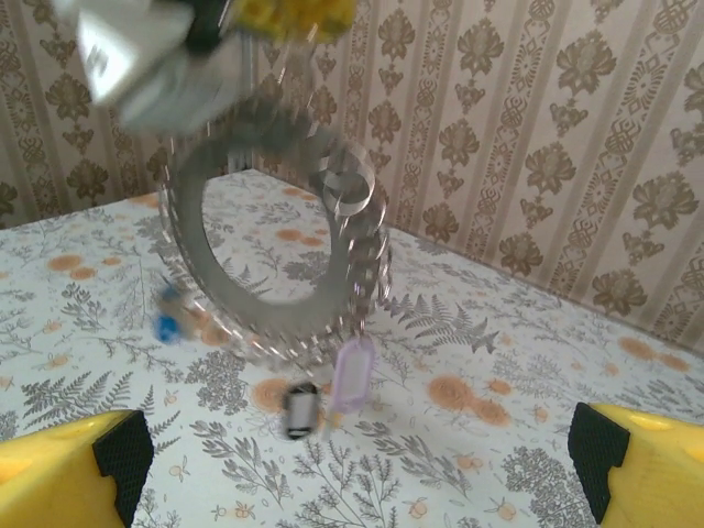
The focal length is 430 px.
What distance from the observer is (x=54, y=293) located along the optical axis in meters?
0.50

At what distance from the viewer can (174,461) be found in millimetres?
336

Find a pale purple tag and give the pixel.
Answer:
(354, 374)

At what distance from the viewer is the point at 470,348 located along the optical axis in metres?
0.49

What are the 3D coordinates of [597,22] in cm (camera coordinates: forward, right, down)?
(50.4, 28.8, -28.7)

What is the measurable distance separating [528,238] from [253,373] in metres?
0.45

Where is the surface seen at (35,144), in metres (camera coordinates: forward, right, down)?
(0.669, -0.504, -0.188)

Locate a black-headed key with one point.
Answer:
[300,410]

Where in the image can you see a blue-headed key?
(167, 327)

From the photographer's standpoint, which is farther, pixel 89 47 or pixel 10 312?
pixel 10 312

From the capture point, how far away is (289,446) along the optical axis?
35.9cm

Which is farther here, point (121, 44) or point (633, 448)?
point (121, 44)

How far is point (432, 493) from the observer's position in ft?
1.10

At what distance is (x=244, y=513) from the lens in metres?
0.31

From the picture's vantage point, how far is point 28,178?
2.225ft

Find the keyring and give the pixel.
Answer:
[264, 304]

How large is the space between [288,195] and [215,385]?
485 mm

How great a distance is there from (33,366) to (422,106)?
1.993 ft

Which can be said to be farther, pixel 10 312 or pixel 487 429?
pixel 10 312

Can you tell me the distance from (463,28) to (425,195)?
25.5 cm

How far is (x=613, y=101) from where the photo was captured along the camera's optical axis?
521mm
